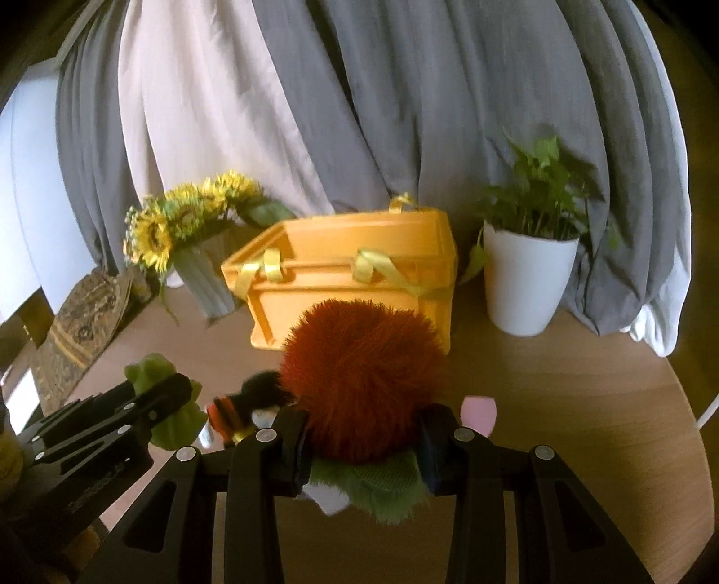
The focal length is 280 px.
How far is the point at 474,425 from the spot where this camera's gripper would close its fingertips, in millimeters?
169

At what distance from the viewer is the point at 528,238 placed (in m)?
0.266

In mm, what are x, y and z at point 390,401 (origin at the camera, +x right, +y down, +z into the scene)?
(9, 29, 84)

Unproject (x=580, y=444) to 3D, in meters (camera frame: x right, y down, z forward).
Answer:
(0.234, 0.147, 0.202)

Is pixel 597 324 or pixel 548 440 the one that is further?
pixel 597 324

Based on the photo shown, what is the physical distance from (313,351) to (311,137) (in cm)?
51.1

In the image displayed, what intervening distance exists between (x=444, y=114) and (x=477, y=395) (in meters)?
0.374

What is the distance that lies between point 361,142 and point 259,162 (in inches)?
7.92

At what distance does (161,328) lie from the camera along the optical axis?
1.640ft

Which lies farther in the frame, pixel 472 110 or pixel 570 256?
pixel 472 110

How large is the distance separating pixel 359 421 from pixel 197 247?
0.442 m

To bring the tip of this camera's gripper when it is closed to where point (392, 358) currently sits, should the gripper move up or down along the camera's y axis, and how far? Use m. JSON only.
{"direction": "up", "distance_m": 0.020}

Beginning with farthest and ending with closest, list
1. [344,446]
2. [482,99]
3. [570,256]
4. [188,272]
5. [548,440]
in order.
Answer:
[188,272], [482,99], [570,256], [548,440], [344,446]

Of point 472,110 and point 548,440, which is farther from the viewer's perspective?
point 472,110

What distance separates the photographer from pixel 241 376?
360mm

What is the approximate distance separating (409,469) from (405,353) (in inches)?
1.61

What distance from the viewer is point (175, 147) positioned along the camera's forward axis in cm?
42.5

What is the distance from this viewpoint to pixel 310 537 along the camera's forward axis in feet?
0.590

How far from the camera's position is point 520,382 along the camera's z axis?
0.292 m

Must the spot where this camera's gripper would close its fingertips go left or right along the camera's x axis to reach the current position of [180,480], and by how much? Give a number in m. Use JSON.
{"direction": "left", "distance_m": 0.048}

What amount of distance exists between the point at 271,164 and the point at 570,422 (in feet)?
2.012

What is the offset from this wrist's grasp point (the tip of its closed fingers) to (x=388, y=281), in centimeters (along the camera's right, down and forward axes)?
(2.5, -6.5, 16.0)

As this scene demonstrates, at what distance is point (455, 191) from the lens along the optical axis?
39.2cm

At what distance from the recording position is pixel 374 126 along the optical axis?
15.01 inches

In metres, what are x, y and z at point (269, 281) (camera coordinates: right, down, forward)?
(-0.115, -0.033, 0.326)

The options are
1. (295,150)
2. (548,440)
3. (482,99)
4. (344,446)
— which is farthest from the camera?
(295,150)

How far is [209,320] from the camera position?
1.630ft
